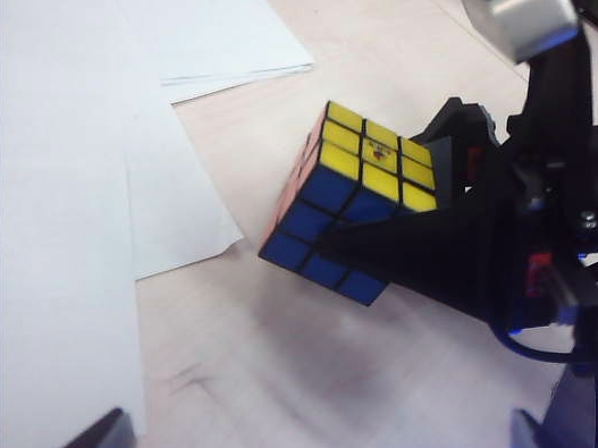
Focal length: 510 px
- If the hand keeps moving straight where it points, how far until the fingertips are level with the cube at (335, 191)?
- 11.7cm
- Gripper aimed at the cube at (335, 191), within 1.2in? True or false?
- True
